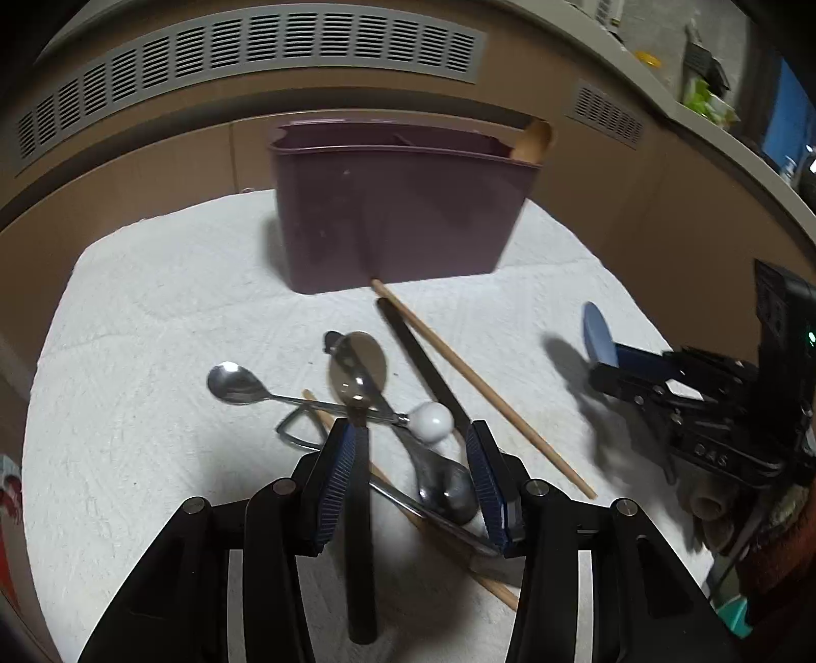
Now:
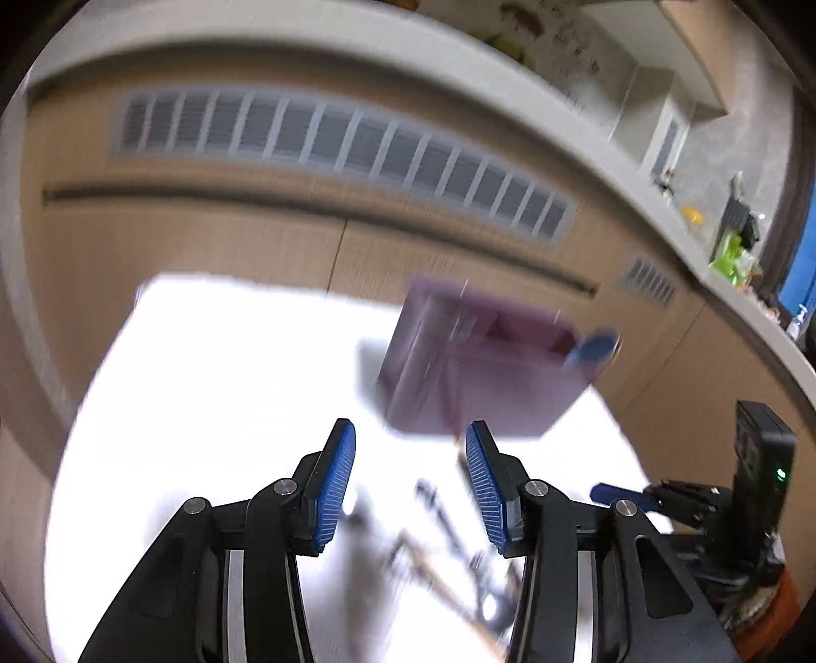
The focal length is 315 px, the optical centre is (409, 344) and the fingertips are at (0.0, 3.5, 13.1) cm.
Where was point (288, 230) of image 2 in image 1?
[180, 155]
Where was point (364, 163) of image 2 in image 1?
[229, 57]
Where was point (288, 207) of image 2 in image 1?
[174, 134]
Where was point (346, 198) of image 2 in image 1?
[223, 98]
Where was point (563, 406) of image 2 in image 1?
[509, 219]
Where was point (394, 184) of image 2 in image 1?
[266, 61]
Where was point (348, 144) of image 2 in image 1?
[208, 48]
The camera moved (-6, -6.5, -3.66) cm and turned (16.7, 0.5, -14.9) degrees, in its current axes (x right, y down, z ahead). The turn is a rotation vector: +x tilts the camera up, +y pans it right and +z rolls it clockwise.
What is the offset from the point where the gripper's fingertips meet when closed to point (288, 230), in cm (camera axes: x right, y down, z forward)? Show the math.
Match in image 1: (180, 155)
Lens distortion: too large to triangulate
Depth by eye: about 30.3 cm
Right of the camera: about -12.8 cm
Down from the camera: about -12.1 cm
Offset = (right, down, depth) - fingertips = (-12.8, -12.1, 30.3) - (0.0, 3.5, 13.1) = (-12.8, -15.6, 17.2) cm
Would closing now pinch that exact spot? no
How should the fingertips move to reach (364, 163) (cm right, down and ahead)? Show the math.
Match in image 1: (229, 57)
Lens distortion: too large to triangulate
Depth by eye: about 27.6 cm
Right of the camera: about -4.4 cm
Down from the camera: about -18.0 cm
Offset = (right, down, depth) - fingertips = (-4.4, -18.0, 27.6) - (0.0, 3.5, 13.1) = (-4.4, -21.5, 14.5) cm
Would closing now pinch that exact spot? no
